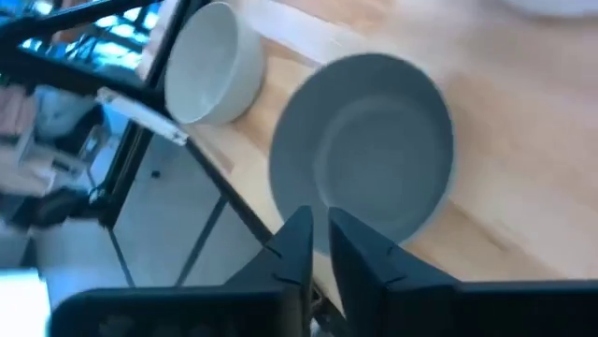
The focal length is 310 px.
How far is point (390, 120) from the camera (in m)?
0.272
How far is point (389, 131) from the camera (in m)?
0.271
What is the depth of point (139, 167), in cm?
60.9
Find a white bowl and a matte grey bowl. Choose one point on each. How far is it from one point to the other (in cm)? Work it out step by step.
White bowl: pixel (215, 70), depth ≈ 45.0 cm
Matte grey bowl: pixel (362, 153), depth ≈ 28.6 cm
Difference across the image ≈ 22.5 cm
Depth difference = 45.0 - 28.6 = 16.4 cm
Distance = √(difference across the image² + depth difference²) = √(22.5² + 16.4²) = 27.8 cm
